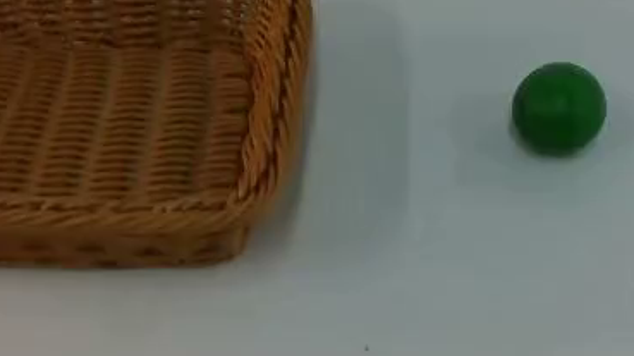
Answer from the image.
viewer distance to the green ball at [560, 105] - 47.7 centimeters
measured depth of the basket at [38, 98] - 52.6 centimeters
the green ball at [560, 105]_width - 4.3 centimeters
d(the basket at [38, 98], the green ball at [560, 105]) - 25.7 centimeters
